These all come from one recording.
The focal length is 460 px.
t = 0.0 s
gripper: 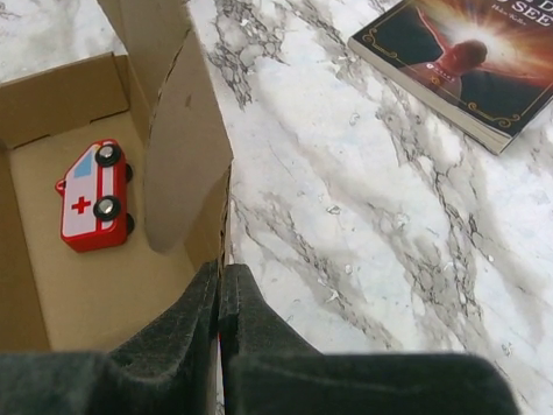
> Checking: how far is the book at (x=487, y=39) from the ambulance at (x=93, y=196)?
32.8 cm
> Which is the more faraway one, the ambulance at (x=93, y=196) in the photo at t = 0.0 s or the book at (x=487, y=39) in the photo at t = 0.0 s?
the book
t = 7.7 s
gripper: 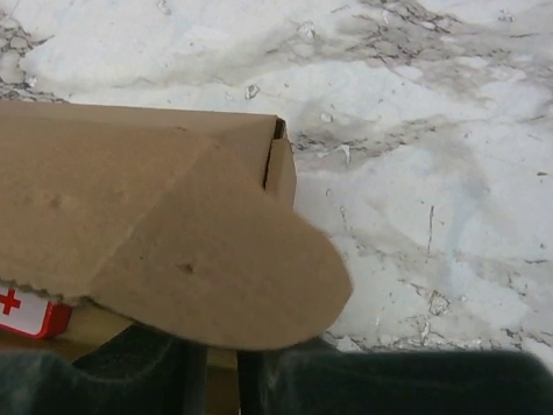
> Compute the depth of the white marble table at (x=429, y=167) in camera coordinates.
21.8 cm
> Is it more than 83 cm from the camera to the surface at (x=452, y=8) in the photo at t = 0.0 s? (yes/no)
no
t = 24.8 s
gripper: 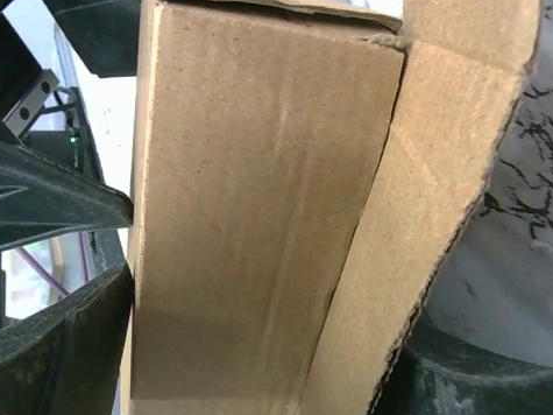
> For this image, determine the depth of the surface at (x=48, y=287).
85.8 cm
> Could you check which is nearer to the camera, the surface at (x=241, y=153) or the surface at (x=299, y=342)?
the surface at (x=241, y=153)
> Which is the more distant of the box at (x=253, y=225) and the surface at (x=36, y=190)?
the surface at (x=36, y=190)
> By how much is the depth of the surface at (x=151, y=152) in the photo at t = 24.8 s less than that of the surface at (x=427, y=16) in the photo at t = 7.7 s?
15.5 cm
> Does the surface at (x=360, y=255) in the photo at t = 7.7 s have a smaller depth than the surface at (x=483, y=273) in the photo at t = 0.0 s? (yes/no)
yes
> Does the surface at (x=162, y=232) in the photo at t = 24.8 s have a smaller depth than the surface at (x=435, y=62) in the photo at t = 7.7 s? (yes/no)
yes
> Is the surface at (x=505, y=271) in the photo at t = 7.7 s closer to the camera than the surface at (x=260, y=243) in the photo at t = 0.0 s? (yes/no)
yes
